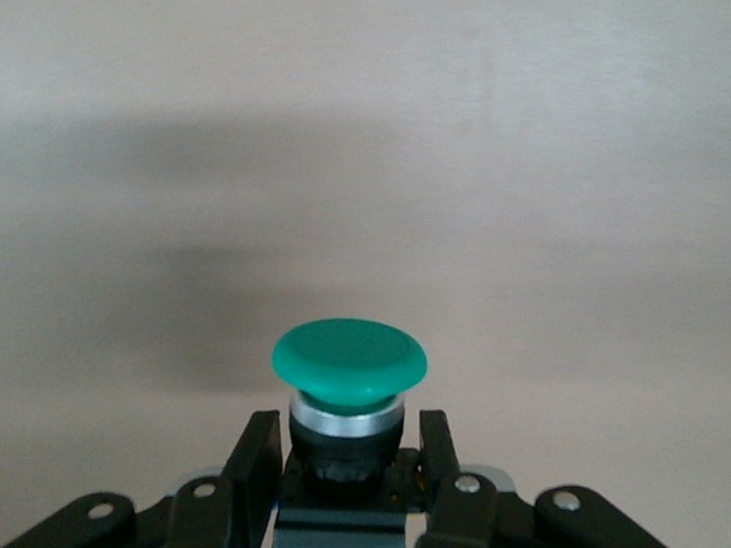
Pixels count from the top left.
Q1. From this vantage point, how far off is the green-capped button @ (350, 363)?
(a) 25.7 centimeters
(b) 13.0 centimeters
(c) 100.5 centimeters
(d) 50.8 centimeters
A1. b

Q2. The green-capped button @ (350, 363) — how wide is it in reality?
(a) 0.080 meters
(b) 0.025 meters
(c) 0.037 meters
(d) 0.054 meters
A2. c

